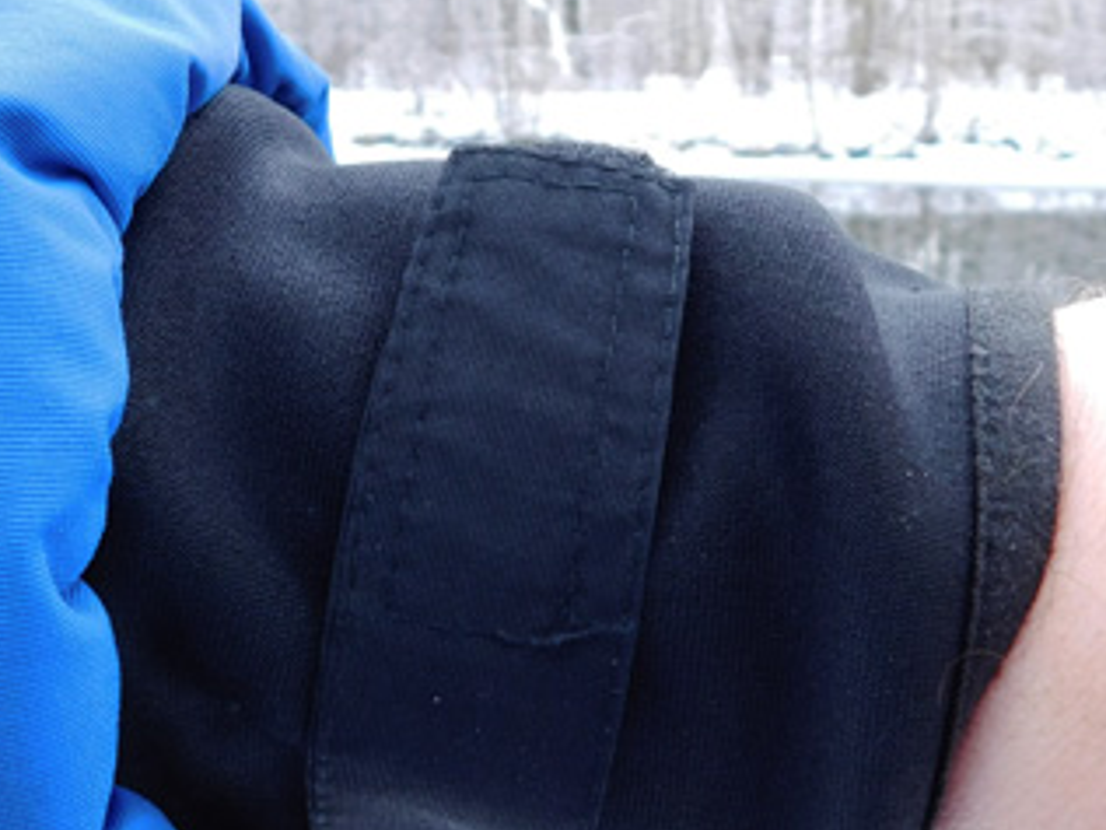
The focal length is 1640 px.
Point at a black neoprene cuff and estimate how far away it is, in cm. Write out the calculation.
Location: (554, 534)
Opposite edges: (120, 464), (1023, 611)
Span in the image = sqrt((1023 - 120)**2 + (611 - 464)**2) = 915 px
True span ~ 10.0 cm
Distance = focal length * true span / span in the image = 1640 * 10.0 / 915 = 17.9 cm
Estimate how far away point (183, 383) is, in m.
0.185
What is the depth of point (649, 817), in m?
0.178
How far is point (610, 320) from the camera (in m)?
0.183
